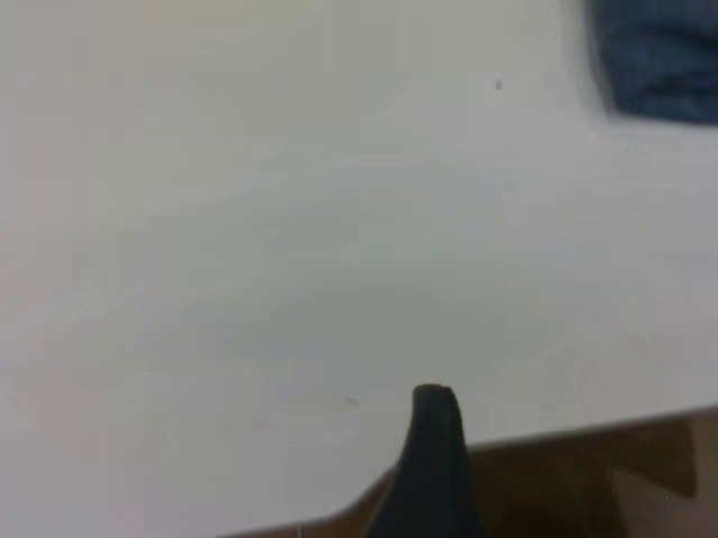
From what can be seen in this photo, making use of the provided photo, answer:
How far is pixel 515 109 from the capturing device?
1.565ft

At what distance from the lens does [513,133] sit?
1.553 feet

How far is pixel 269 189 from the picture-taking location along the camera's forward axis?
1.564 ft

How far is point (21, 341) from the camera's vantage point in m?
0.458

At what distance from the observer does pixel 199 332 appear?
454 millimetres

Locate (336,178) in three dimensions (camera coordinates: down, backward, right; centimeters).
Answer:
(-6.9, -47.7, -2.1)

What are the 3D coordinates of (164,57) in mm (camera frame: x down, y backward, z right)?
(-159, -500, -146)

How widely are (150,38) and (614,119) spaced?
0.332 meters

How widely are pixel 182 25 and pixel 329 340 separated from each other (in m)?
0.256

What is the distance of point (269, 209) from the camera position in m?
0.473

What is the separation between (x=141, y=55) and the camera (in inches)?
19.70

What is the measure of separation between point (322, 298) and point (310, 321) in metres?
0.017

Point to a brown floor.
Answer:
(595, 481)

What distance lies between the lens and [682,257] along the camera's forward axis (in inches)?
17.72

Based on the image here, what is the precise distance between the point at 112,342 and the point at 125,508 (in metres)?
0.105

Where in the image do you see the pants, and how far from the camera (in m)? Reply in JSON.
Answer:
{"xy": [661, 56], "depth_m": 0.469}
